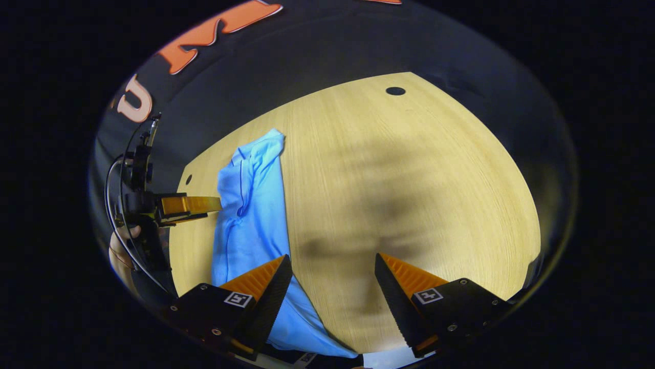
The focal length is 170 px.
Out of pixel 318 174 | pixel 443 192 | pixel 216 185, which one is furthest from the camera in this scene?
pixel 216 185

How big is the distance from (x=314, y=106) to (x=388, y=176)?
1.080 feet

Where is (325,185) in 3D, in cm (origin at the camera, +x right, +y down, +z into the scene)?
(-0.5, -0.5, 27.9)

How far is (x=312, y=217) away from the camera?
26.0 cm

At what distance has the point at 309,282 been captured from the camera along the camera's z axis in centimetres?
21.2

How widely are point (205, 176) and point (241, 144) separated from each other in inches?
7.79

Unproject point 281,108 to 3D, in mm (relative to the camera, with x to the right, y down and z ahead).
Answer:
(-161, -308, 485)

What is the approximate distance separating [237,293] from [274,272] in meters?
0.045

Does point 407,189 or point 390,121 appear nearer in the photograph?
point 407,189

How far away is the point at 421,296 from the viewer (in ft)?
0.203

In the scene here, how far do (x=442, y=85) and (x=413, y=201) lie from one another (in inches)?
20.36

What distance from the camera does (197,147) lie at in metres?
0.523

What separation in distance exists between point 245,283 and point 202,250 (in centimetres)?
37.3

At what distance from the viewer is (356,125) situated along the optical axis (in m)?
0.322

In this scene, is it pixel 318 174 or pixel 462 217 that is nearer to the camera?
pixel 462 217

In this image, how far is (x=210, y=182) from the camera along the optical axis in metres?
0.437

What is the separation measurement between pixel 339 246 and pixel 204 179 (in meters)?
0.531

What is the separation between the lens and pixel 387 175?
247 millimetres

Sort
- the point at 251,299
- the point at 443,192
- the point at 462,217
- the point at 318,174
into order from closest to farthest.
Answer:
the point at 251,299, the point at 462,217, the point at 443,192, the point at 318,174

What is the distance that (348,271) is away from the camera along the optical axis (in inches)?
7.96

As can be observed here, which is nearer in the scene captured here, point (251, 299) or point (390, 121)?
point (251, 299)

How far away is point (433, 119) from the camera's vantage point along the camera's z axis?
260 millimetres

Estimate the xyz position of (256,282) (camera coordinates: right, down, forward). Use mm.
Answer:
(-52, 77, 92)
